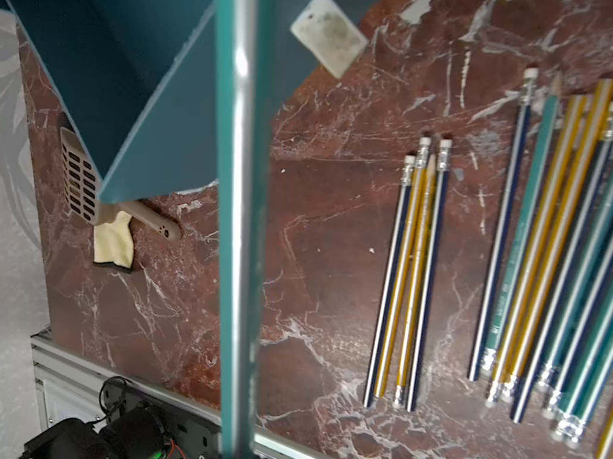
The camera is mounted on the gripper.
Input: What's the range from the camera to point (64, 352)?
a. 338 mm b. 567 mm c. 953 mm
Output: b.
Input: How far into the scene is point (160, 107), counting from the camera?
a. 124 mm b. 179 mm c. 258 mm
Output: a.
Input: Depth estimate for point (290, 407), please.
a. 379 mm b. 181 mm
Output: a.
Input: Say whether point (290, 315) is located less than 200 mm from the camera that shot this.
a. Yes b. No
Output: b.
